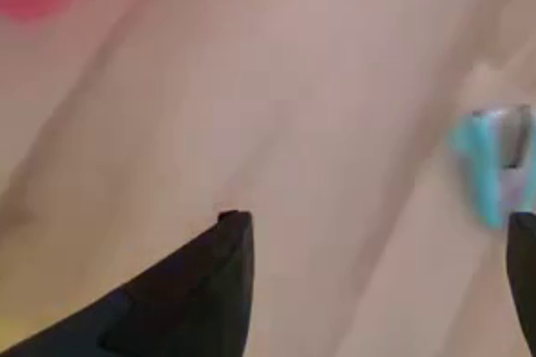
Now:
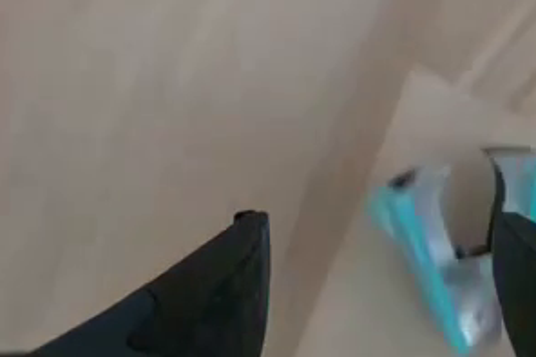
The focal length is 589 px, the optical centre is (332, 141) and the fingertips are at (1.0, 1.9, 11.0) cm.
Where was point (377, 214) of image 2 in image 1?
[454, 140]
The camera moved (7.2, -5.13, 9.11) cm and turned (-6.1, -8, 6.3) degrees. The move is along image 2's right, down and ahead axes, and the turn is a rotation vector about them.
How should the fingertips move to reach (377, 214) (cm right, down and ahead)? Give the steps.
Match in image 1: (454, 140)
Lens distortion: small
With the camera's turn undone = (454, 140) rotated by (6.1, 8, -6.3) degrees = (540, 57)
Parallax in x = 540 - 377 = 163 px
Pixels from centre = 540 - 332 = 208 px
Depth = (focal length × move right - pixels from centre × move ahead) / parallax = (589 × 7.2 - 208 × 9.11) / 163 = (4240.8 - 1894.88) / 163 = 2345.92 / 163 = 14.4 cm
Right of the camera = (x - centre x) × depth / focal length = (377 - 332) × 14.4 / 589 = 1.1 cm
Down from the camera = (y - centre y) × depth / focal length = (214 - 141) × 14.4 / 589 = 1.8 cm
Offset = (right, down, depth) - fingertips = (1.1, 1.8, 14.4) - (1.0, 1.9, 11.0) = (0.1, -0.1, 3.4) cm
Would the fingertips close on that exact spot? no
